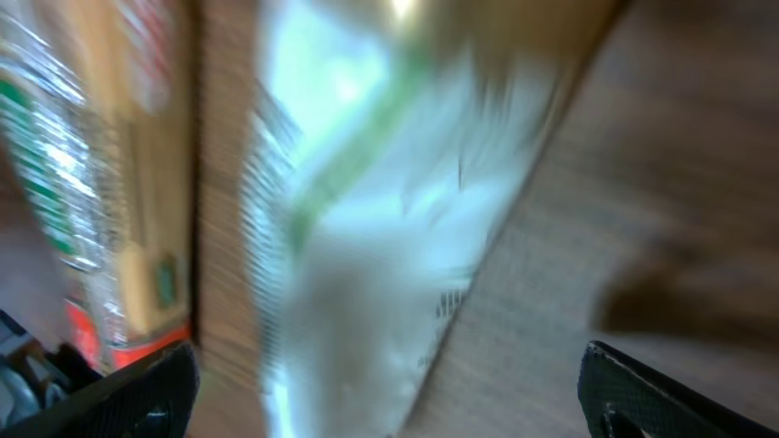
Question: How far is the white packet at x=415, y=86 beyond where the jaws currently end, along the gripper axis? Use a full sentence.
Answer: For the fingertips to be even with the white packet at x=415, y=86, the arm must advance 2cm.

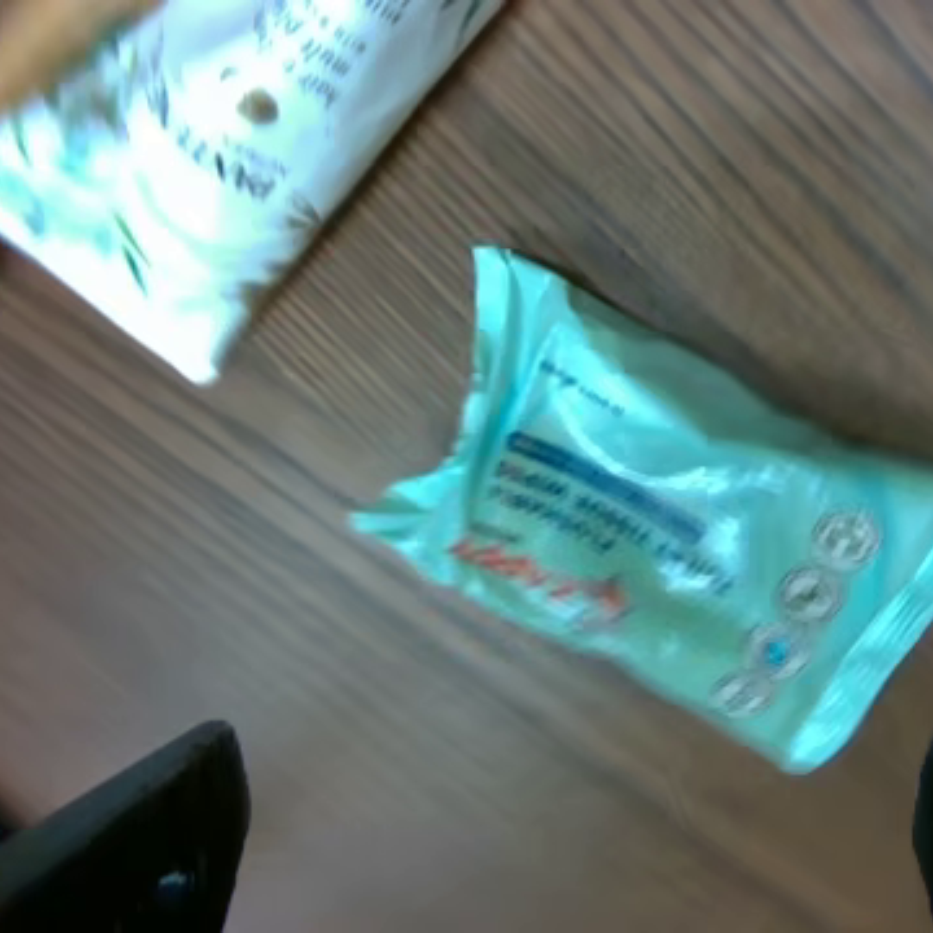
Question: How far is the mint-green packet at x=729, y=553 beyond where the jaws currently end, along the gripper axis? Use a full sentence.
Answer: For the fingertips to be even with the mint-green packet at x=729, y=553, the arm must advance 9cm.

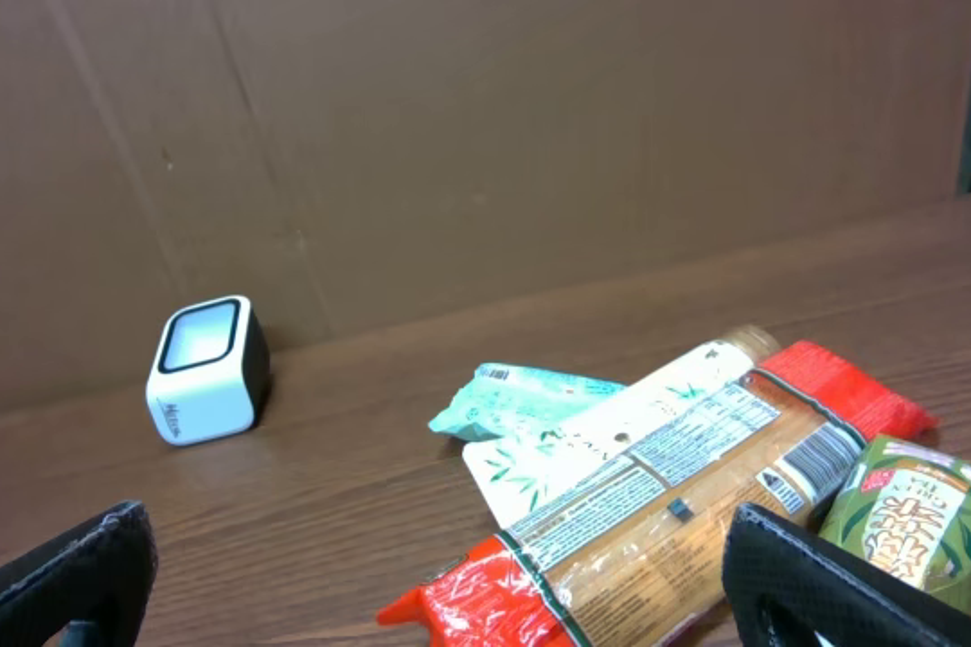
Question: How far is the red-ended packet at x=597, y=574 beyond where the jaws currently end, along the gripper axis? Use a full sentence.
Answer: For the fingertips to be even with the red-ended packet at x=597, y=574, the arm must advance 11cm.

